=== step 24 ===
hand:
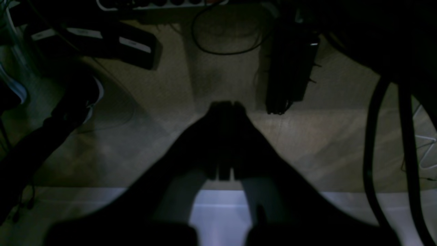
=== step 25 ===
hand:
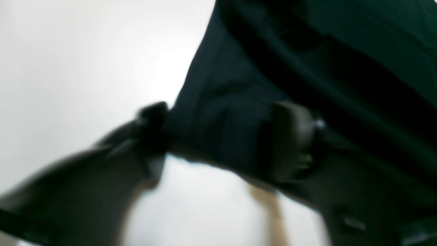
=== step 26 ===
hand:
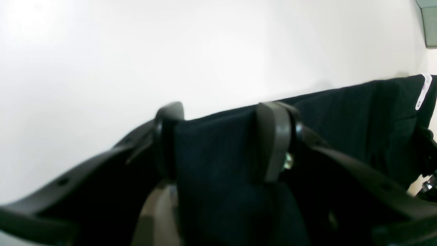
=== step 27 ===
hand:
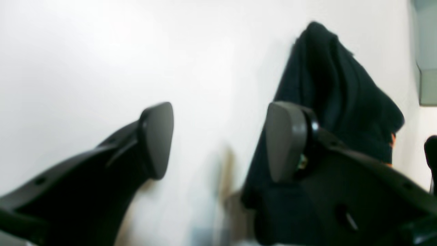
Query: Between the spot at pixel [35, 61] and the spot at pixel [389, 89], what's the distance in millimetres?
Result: 493 mm.
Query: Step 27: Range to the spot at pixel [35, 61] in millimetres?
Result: 101 mm.
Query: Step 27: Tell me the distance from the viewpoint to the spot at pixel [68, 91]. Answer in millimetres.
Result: 108 mm.
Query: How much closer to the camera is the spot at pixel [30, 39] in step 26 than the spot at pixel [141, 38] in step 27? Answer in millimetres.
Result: 50 mm.
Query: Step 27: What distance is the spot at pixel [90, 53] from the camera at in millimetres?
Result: 113 mm.
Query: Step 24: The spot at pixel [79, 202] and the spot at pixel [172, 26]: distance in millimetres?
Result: 1178 mm.
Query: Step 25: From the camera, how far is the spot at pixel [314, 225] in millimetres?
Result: 117 mm.
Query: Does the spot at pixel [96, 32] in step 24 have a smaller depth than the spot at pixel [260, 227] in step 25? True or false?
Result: False.
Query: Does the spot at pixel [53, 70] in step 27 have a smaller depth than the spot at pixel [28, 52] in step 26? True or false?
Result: False.
